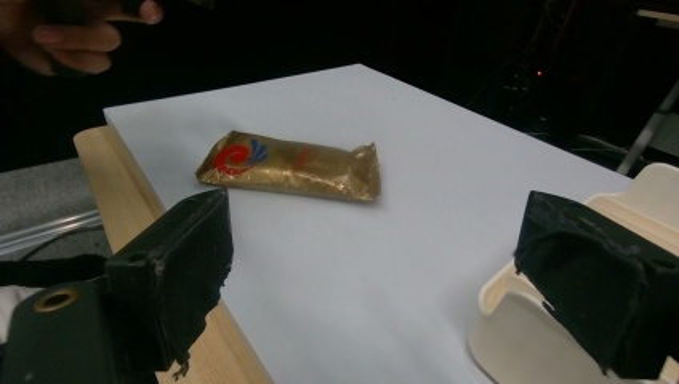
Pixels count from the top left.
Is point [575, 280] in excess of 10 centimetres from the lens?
No.
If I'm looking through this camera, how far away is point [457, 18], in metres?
Approximately 1.678 metres.
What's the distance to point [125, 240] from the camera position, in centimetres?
Looks like 32.8 centimetres.
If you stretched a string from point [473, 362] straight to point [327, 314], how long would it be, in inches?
That's roughly 4.2 inches.
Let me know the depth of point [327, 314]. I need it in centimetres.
26.1 centimetres.
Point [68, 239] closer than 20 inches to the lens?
No.
